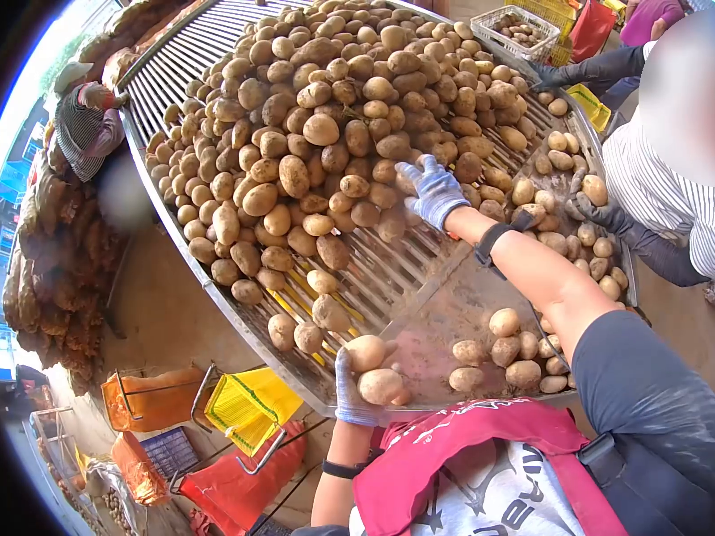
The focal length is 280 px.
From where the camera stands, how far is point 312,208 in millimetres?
516

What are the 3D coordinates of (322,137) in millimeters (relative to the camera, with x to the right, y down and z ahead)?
(-66, -226, 438)

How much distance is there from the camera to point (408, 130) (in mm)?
497

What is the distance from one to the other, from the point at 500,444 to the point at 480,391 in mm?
342

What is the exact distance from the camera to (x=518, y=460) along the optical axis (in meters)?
0.15

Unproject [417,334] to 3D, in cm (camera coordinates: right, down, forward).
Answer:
(11.5, 13.1, 51.9)

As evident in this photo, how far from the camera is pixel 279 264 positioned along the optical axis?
1.754 ft

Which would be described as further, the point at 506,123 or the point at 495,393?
the point at 506,123

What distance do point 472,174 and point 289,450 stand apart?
4.608ft

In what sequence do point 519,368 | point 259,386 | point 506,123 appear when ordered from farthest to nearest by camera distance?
point 259,386
point 506,123
point 519,368

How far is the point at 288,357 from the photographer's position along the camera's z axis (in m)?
0.56

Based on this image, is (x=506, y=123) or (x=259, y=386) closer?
(x=506, y=123)

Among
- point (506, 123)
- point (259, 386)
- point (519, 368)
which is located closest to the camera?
point (519, 368)

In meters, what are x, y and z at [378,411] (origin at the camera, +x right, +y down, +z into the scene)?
(0.026, 0.218, 0.375)

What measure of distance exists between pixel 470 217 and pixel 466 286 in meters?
0.20

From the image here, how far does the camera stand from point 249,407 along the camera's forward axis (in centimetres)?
77.5

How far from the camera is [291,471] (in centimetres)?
111.8

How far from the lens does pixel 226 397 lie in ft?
2.41

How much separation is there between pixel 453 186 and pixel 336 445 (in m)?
0.46

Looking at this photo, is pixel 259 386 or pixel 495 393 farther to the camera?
pixel 259 386

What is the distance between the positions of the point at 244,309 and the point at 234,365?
1.09 meters

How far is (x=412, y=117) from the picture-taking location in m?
0.48

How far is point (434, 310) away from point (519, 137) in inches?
17.61
